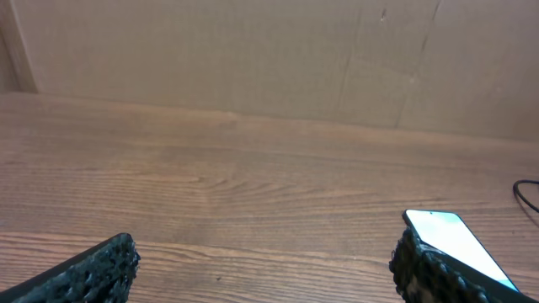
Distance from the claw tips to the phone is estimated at thirty-four centimetres.
